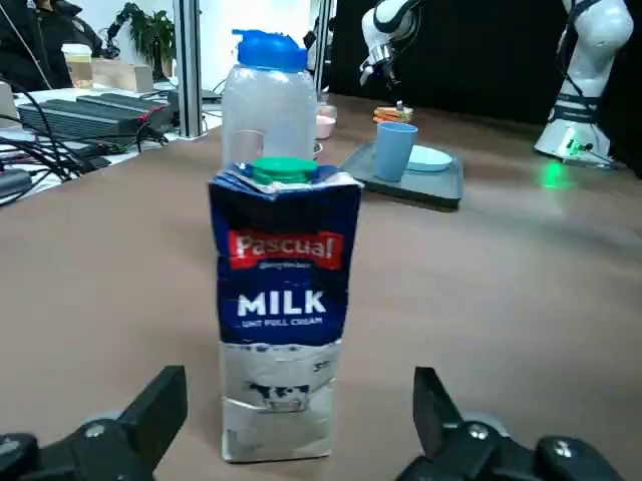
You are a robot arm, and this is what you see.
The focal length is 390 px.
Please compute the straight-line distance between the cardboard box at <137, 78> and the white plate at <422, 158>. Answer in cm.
110.3 cm
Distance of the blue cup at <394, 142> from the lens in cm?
74.6 cm
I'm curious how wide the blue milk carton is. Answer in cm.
6.6 cm
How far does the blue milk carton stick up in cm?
20.0 cm
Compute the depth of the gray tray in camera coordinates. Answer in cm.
77.6 cm
